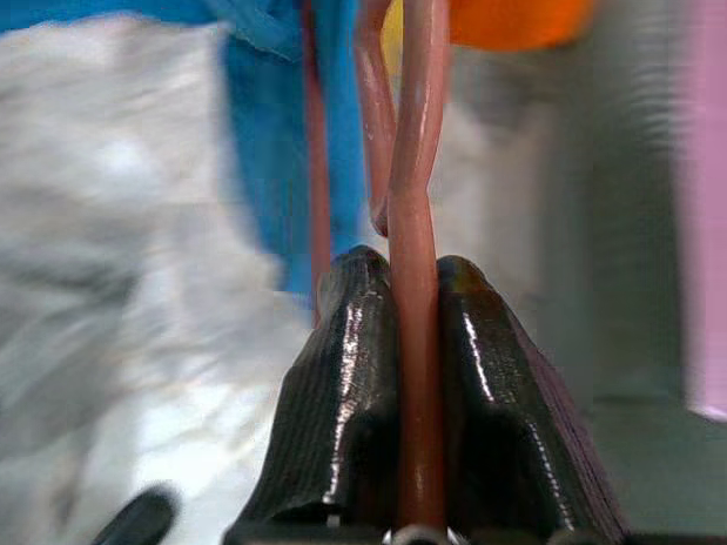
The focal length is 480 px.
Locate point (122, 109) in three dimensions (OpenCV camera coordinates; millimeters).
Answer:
(-435, -293, 856)

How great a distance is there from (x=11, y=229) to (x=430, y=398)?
3.071ft

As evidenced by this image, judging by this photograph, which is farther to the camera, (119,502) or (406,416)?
(119,502)

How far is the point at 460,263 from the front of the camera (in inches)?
3.30

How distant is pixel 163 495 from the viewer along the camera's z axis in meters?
0.649

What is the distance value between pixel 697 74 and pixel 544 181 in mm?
300

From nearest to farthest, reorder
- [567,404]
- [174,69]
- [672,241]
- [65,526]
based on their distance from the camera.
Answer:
[567,404] < [672,241] < [65,526] < [174,69]

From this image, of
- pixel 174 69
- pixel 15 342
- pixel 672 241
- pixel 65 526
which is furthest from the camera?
pixel 174 69

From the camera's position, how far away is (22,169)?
2.654 feet

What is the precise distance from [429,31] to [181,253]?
30.77 inches

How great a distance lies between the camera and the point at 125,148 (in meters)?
0.836

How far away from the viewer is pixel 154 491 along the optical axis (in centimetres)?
65.1

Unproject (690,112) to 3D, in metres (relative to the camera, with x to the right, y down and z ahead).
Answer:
(0.298, -0.146, 0.429)

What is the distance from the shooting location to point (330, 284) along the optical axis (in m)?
0.079

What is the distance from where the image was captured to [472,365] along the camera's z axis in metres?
0.063

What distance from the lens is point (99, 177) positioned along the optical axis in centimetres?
81.8

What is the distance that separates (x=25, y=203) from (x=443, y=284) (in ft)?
3.056

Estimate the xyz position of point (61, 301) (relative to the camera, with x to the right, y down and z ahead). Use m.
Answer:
(-0.487, 0.047, 0.768)

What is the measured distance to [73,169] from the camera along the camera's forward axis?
32.18 inches

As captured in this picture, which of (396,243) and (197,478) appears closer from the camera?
(396,243)

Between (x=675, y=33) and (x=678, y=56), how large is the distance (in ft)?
0.099

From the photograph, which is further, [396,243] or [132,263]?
[132,263]

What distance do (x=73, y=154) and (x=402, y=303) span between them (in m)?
0.930
